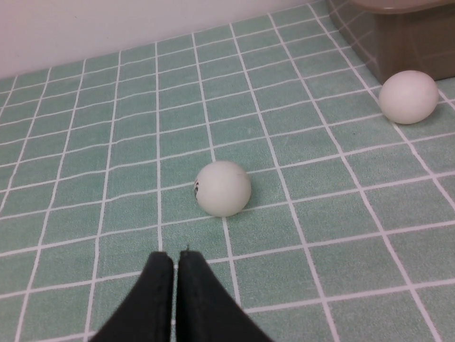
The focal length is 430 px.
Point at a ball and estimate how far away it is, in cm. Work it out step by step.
Pixel: (221, 185)
Endpoints: (194, 189), (250, 189)
Apparent size = 250 - 194 = 56 px
Real size: about 4.0 cm
Distance from the camera = focal length * real size / apparent size = 430 * 4.0 / 56 = 30.7 cm
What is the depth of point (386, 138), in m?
0.33
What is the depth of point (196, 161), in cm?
35.7
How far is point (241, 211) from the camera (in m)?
0.31
